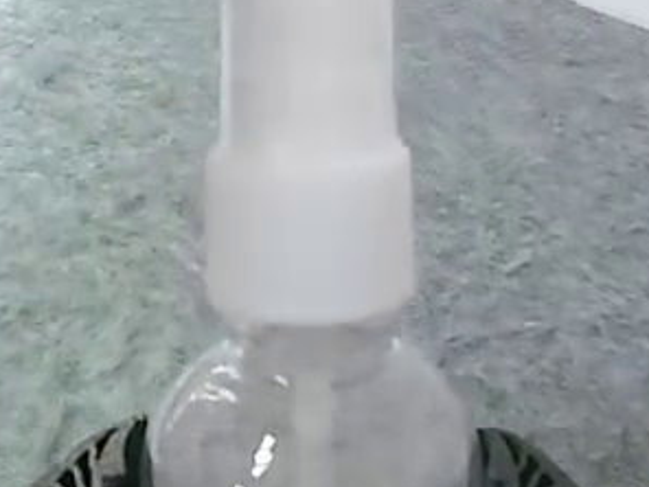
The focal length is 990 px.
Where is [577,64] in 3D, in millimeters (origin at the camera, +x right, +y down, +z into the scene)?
(114, -80, 443)

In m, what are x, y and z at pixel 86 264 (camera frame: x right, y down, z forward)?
(-0.080, 0.007, 0.336)

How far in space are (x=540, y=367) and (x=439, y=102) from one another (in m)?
0.154

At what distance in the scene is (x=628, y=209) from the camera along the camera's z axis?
1.198ft

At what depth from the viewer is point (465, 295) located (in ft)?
1.097

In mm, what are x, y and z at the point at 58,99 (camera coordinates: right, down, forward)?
(-108, -58, 405)

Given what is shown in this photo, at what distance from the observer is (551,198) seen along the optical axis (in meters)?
0.372

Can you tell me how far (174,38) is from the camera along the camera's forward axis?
0.440 metres

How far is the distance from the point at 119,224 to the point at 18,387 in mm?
75

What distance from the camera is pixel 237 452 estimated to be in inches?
4.43

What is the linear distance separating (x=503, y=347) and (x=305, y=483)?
0.212 metres

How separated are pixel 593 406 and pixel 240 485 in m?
0.207

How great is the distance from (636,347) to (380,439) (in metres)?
0.222

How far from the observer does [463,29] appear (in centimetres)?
46.6

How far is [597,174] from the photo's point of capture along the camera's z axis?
38.1 centimetres

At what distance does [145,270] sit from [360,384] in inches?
9.14

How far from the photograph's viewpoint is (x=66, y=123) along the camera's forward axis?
0.394 m

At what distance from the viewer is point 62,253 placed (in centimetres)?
34.0
